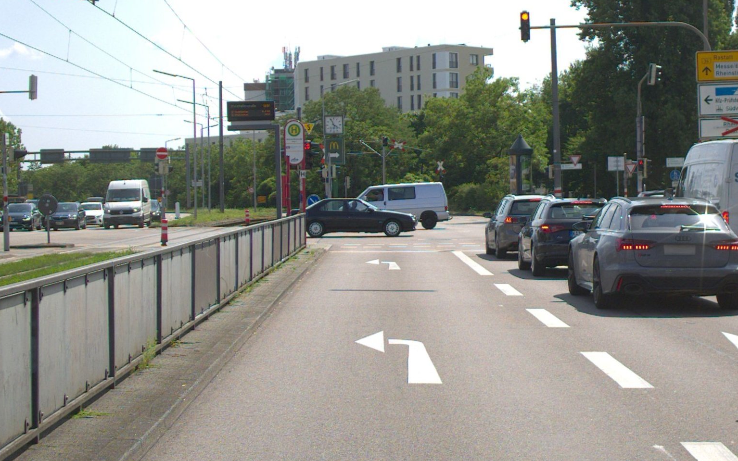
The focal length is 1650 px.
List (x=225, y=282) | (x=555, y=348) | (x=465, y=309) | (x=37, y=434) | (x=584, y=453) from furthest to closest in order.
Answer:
(x=465, y=309) → (x=225, y=282) → (x=555, y=348) → (x=584, y=453) → (x=37, y=434)

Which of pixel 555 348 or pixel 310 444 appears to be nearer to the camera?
pixel 310 444

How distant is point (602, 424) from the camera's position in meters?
10.8

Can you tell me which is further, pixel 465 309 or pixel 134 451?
pixel 465 309

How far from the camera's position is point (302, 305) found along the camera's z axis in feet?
69.4

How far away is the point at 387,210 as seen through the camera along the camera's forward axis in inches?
2251

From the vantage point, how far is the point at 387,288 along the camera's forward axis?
24638mm

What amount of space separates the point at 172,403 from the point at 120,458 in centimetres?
209

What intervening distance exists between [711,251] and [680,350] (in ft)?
17.3

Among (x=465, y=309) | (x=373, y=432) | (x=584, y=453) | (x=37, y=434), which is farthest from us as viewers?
(x=465, y=309)

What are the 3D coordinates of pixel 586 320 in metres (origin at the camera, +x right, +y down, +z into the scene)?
(2.49, 1.03, 18.89)

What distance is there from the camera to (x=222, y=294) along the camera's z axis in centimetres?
1872

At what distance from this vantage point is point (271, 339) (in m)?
16.6

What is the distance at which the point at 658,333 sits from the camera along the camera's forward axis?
17501mm

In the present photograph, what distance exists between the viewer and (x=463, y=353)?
15371 mm

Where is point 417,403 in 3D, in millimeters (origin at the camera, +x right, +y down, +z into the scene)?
(348, 1237, 11858)

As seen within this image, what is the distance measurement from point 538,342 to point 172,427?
677cm

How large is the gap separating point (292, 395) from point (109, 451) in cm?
329

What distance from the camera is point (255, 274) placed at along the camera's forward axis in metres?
23.1

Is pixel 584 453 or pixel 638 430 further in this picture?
pixel 638 430

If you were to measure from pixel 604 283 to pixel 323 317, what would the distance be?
505 cm

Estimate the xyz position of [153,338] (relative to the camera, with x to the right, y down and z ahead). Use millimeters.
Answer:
(-1731, 863, 13289)

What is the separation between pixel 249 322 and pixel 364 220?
3973 centimetres
